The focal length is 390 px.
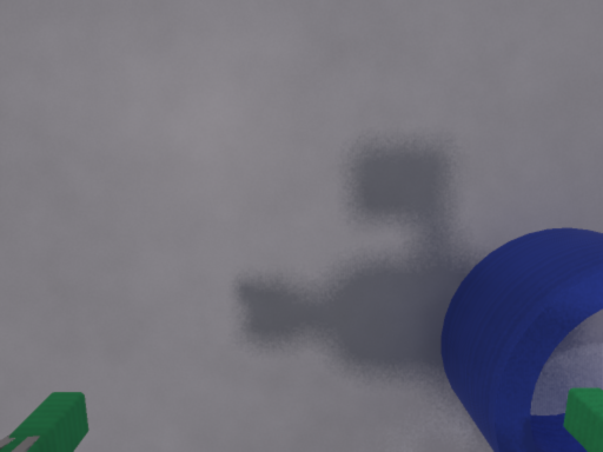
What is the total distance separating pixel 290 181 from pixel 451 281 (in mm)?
81

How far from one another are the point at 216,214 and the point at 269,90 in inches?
2.15

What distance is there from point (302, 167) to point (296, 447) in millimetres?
128

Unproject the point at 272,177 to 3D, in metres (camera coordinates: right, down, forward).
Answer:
(-0.012, -0.020, 0.159)

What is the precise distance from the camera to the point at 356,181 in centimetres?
16.0

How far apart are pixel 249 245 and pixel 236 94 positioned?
6.1cm

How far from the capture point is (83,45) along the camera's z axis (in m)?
0.150

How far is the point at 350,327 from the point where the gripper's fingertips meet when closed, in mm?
97

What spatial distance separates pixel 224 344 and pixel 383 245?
8.2cm

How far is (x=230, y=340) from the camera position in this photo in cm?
17.1

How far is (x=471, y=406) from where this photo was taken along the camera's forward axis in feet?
0.477

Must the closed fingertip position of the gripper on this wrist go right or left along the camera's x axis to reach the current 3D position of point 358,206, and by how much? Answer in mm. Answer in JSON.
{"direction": "right", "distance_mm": 19}

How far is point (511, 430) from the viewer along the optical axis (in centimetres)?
12.5

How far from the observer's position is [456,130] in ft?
0.512

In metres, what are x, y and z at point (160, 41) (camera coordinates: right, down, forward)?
(-0.054, -0.071, 0.150)

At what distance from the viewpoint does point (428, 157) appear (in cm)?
15.8

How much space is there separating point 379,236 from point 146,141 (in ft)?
0.337

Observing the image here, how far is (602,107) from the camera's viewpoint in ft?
0.509

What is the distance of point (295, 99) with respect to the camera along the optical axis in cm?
15.4

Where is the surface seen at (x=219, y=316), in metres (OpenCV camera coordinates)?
(-0.036, 0.039, 0.169)

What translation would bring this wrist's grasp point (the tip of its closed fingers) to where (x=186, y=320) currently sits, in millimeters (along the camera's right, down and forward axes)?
(-55, 6, 95)
